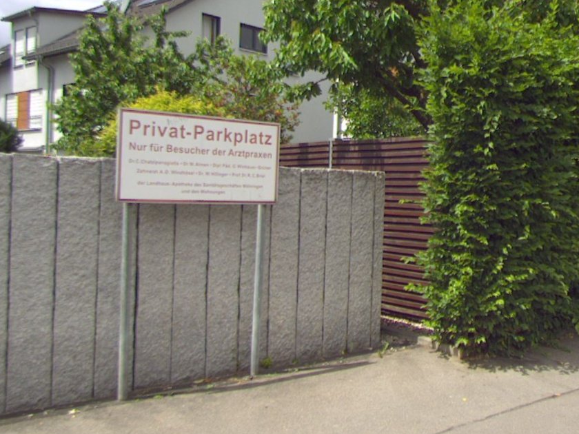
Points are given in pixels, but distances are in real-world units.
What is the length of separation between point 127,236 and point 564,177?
359 centimetres

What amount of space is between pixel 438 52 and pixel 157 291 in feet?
9.61

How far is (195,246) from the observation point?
5.22 meters

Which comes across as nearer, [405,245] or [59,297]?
[59,297]

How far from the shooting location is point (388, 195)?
6104 mm

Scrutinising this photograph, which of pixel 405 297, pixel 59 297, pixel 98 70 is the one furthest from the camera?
pixel 98 70

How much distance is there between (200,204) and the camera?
5221mm

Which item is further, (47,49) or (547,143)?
(47,49)

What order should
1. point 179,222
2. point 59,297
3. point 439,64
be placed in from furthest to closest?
point 439,64
point 179,222
point 59,297

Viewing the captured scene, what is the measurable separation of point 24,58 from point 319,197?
93.2 feet

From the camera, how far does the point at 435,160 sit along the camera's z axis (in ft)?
19.6

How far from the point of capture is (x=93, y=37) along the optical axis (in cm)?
2177

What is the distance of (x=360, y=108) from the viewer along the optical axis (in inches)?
631

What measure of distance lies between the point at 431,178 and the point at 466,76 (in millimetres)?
932

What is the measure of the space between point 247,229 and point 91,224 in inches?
45.8

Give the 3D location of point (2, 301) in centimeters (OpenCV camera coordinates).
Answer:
(-175, 50, 459)

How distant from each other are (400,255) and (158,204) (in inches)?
117

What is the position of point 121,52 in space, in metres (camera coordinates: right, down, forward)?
(-5.19, -5.02, 22.52)

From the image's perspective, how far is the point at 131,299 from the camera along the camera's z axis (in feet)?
16.4

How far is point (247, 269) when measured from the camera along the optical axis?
17.9 ft

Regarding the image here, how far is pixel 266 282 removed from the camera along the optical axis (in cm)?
556

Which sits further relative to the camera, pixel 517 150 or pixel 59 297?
pixel 517 150

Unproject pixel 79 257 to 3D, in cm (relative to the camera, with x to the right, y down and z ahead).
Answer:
(-137, 26, 483)
